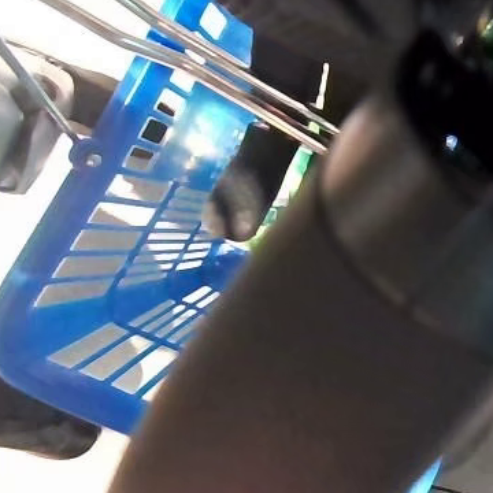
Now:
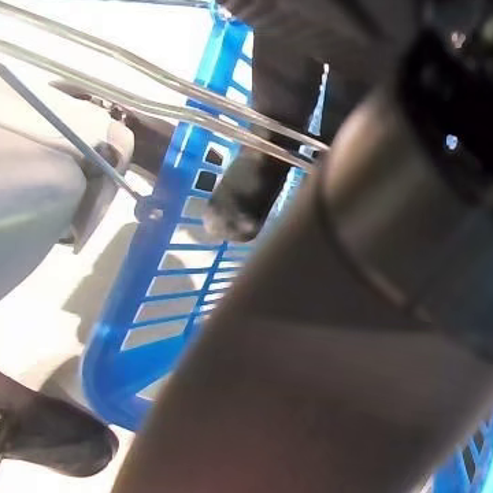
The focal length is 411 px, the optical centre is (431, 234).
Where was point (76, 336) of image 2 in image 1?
hidden
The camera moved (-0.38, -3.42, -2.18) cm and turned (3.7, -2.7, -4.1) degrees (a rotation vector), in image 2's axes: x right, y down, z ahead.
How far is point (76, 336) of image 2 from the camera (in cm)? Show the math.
In image 1: hidden, so can't triangulate
Depth: about 40.2 cm
